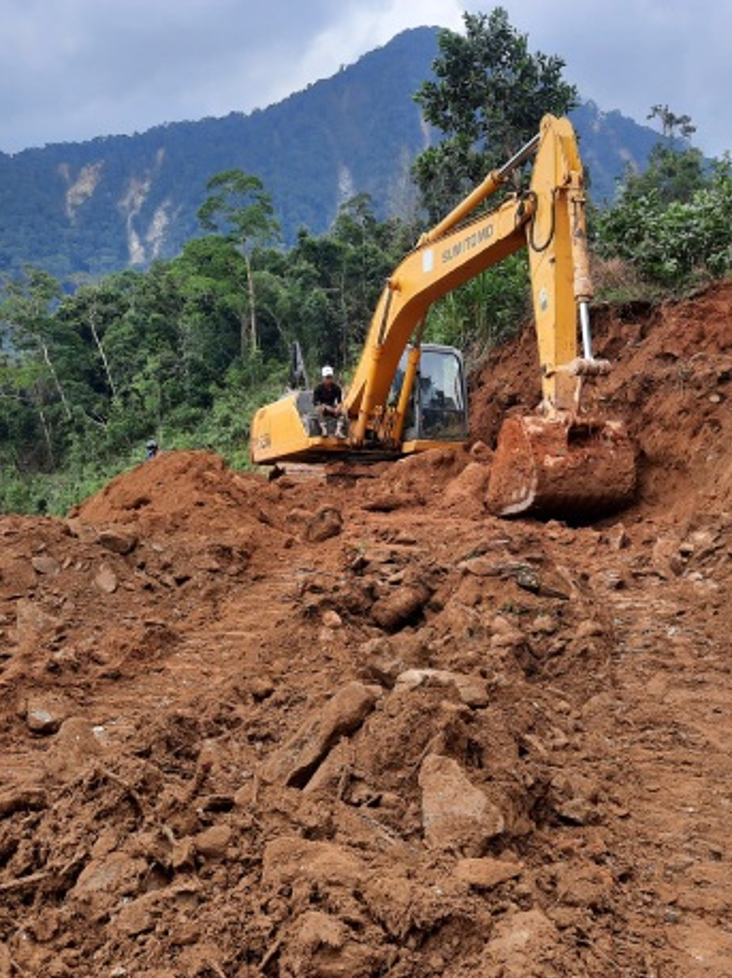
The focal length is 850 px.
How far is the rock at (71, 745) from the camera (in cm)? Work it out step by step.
Endpoints: (94, 726), (47, 773)
Physical span ~ 26.0 cm
Span in pixels = sqrt((94 - 47)**2 + (773 - 726)**2) = 66 px
Depth = focal length * physical span / span in pixels = 850 * 26.0 / 66 = 334.8 cm
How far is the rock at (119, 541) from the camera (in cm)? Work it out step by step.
Endpoints: (96, 538), (137, 546)
Physical span ~ 32.6 cm
Span in pixels = sqrt((137 - 96)**2 + (546 - 538)**2) = 42 px
Depth = focal length * physical span / span in pixels = 850 * 32.6 / 42 = 659.8 cm
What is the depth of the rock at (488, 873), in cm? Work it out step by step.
Endpoints: (453, 871), (522, 871)
Physical span ~ 19.7 cm
Span in pixels = 522 - 453 = 69 px
Depth = focal length * physical span / span in pixels = 850 * 19.7 / 69 = 242.7 cm
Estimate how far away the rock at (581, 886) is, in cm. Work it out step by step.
Endpoints: (555, 886), (614, 886)
Physical span ~ 18.2 cm
Span in pixels = 614 - 555 = 59 px
Depth = focal length * physical span / span in pixels = 850 * 18.2 / 59 = 262.2 cm
